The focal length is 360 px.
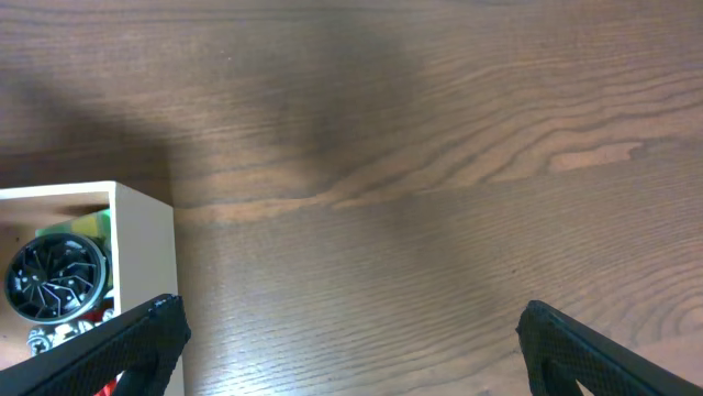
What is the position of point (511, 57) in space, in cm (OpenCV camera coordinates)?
(17.4, -14.8, 37.8)

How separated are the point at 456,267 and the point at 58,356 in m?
0.304

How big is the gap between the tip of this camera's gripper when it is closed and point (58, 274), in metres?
0.201

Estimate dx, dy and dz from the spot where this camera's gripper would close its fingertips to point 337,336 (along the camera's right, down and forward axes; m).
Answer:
(-0.009, 0.082, 0.205)

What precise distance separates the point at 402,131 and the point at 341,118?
60mm

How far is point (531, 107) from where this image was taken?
1.216 ft

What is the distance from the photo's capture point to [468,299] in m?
0.322

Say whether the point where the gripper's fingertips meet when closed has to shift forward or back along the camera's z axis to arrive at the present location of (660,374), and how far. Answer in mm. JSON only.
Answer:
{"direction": "back", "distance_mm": 36}

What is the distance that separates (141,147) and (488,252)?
324 mm

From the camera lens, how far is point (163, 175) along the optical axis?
0.987 ft

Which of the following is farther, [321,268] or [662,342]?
[662,342]

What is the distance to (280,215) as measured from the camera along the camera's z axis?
31.0 cm

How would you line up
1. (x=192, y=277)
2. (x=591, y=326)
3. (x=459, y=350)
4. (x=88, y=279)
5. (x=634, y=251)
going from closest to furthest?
(x=88, y=279)
(x=192, y=277)
(x=459, y=350)
(x=591, y=326)
(x=634, y=251)

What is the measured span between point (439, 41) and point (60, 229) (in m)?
0.359

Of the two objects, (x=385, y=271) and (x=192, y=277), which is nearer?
(x=192, y=277)

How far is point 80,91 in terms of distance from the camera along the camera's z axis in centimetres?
30.2

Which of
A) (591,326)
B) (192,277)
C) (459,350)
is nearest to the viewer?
(192,277)

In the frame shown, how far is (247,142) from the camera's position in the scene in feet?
1.041

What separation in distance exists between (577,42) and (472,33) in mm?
126

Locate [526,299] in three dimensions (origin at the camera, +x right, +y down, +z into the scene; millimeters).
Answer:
(167, 96, 331)

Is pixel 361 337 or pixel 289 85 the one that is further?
pixel 289 85

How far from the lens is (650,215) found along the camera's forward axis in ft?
1.212

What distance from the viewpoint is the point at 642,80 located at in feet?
1.313

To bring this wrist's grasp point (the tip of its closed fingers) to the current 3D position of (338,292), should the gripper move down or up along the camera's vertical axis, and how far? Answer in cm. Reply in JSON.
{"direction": "down", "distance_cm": 4.7}

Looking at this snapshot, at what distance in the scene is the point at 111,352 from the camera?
7.1 centimetres

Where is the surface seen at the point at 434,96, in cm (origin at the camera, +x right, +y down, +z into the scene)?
(8.6, -10.0, 35.5)

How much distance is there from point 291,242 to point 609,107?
37.0cm
